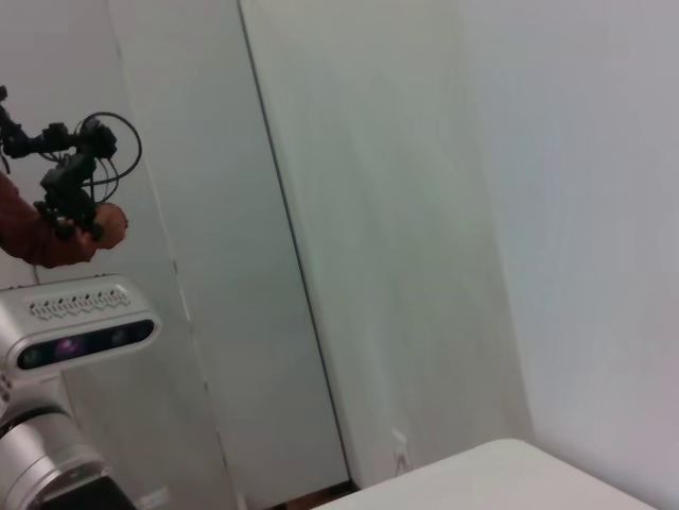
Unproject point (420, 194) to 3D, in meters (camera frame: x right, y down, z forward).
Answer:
(0.143, -0.121, 1.240)

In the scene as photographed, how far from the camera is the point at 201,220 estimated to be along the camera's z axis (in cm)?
201.1

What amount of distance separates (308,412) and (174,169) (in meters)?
0.90

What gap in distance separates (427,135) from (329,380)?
3.816ft

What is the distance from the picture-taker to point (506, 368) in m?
1.10

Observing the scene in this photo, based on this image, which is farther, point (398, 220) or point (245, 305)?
point (245, 305)

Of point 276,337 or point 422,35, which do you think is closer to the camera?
point 422,35

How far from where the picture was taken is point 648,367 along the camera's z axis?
54.3 cm

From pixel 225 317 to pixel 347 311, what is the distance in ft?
1.56

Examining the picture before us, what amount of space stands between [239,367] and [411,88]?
121.9 cm

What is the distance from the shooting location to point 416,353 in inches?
56.61

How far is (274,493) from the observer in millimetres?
2152

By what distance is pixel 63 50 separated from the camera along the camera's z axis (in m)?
1.89

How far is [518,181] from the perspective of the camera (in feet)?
2.15

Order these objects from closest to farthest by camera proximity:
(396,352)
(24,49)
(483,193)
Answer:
(483,193) → (396,352) → (24,49)

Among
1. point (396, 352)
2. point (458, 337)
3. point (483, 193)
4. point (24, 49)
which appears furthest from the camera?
point (24, 49)

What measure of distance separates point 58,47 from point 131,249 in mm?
619

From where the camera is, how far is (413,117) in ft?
3.92

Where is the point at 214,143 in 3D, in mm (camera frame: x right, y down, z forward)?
(-408, -351, 1993)

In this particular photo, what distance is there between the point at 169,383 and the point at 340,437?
0.59 m

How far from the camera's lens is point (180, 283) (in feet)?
6.63

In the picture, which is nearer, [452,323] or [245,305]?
[452,323]

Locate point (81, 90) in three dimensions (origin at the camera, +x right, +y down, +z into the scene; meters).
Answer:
(-0.782, -0.490, 1.910)
